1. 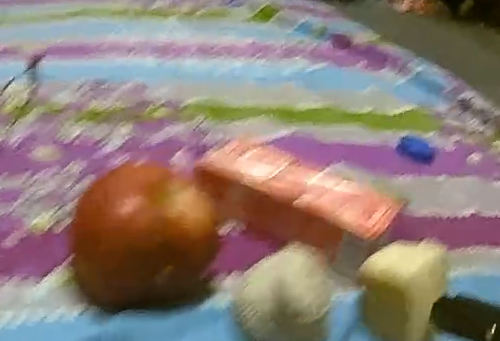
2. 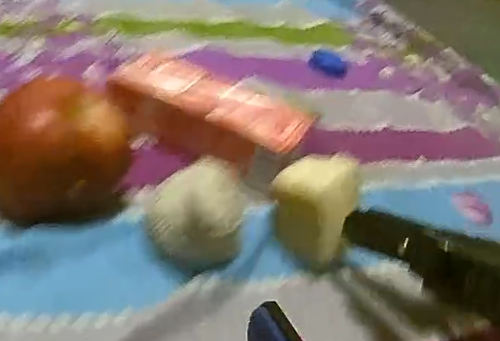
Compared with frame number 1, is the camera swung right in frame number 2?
yes
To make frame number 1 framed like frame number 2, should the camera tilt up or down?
down
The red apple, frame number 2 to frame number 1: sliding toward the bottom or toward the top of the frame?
toward the bottom
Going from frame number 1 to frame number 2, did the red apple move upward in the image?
yes
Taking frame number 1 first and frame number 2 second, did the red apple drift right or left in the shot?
left
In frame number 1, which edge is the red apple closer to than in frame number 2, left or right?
right
